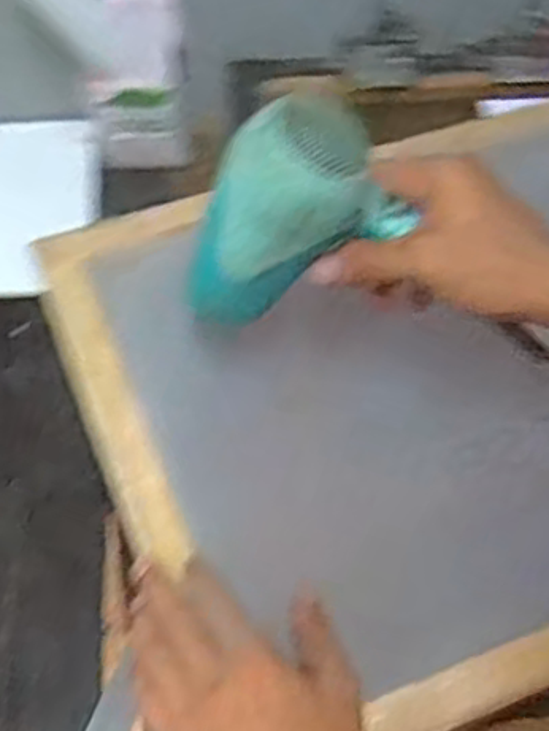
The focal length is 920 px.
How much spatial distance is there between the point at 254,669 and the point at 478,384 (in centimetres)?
23.9

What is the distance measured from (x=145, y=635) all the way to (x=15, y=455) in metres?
0.31

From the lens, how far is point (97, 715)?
632mm

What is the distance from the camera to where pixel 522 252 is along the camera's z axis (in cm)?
47.0

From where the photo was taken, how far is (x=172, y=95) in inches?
35.04

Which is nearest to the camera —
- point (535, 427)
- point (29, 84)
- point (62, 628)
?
point (535, 427)

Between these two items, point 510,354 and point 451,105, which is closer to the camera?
point 510,354

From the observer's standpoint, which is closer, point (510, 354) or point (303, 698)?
point (303, 698)

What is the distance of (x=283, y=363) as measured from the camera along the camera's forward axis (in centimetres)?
59.1

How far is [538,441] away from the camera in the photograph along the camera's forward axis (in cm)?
55.7

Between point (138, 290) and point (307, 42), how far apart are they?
367mm

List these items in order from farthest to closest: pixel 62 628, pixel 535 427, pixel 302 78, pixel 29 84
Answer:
pixel 29 84, pixel 302 78, pixel 62 628, pixel 535 427

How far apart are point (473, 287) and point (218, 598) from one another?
205 mm

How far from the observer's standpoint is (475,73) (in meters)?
0.79

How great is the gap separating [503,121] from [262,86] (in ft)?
0.68

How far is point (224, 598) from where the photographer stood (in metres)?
0.46

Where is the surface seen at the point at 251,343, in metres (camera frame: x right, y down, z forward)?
(-0.014, -0.012, 0.593)

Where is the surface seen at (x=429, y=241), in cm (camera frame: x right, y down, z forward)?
(7.9, -6.1, 47.4)

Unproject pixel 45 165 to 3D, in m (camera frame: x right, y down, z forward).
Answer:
(-0.230, -0.197, 0.978)

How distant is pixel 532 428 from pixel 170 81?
50.4cm

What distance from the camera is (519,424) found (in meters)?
0.56

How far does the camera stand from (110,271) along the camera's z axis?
632 mm

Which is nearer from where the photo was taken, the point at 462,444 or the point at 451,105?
the point at 462,444
